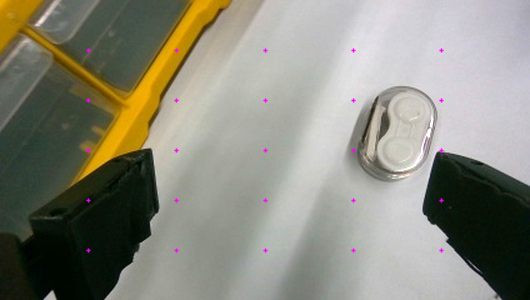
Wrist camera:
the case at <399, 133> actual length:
6.4cm
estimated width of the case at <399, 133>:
4.1cm
